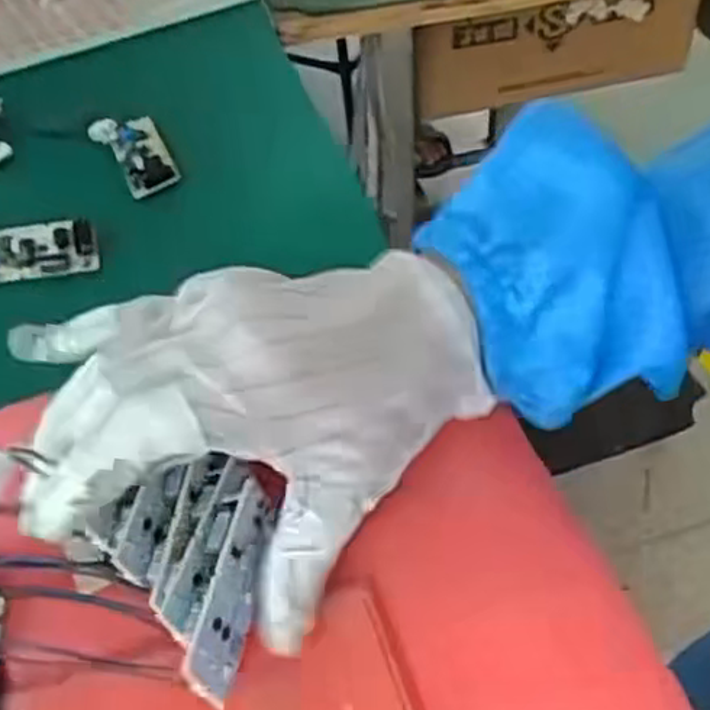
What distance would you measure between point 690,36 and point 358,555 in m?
0.727

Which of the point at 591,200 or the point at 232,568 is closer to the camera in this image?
the point at 232,568

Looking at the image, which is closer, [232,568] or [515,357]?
[232,568]

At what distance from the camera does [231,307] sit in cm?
28.9

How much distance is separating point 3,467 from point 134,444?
0.035m

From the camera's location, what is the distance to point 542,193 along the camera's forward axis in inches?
13.08

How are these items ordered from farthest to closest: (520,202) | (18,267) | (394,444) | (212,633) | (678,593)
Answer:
(678,593) → (18,267) → (520,202) → (394,444) → (212,633)

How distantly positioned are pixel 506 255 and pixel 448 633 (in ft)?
0.415

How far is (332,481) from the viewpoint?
0.947 feet

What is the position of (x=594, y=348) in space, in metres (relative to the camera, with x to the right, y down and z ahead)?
(0.083, -0.002, 0.324)

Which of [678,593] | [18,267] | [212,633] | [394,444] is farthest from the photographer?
[678,593]

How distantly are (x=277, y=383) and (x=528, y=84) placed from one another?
25.53 inches

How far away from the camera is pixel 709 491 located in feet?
3.851

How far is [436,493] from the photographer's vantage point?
1.061ft

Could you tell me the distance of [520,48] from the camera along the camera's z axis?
0.809 metres

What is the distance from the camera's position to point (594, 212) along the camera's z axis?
0.330 m

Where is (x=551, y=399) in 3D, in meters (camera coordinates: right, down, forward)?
(0.070, 0.016, 0.333)

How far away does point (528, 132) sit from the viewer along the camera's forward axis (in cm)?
34.9

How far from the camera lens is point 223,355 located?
279 millimetres

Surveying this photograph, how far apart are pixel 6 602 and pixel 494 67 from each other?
65.4 cm

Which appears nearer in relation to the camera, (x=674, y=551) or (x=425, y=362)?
(x=425, y=362)

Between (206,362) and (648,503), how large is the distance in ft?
3.272

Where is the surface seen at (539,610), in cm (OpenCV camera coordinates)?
(5.8, 8.0, 29.0)
